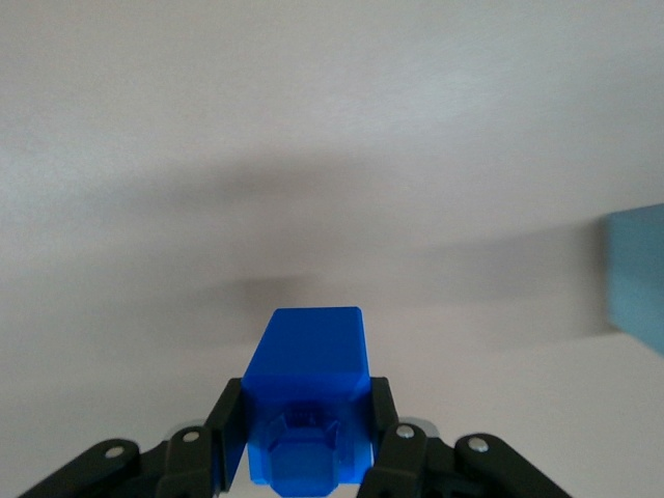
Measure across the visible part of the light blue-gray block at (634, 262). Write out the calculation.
Real span ~ 9.2 cm
Opposite edges: (634, 209), (634, 335)
Apparent span = 335 - 209 = 126 px
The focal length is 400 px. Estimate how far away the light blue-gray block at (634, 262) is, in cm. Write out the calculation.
Depth = focal length * real span / apparent span = 400 * 9.2 / 126 = 29.2 cm
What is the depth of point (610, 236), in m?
0.295
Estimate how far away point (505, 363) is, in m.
0.331
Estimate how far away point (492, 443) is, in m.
0.097
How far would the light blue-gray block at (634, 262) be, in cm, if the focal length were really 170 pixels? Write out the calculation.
Depth = focal length * real span / apparent span = 170 * 9.2 / 126 = 12.4 cm
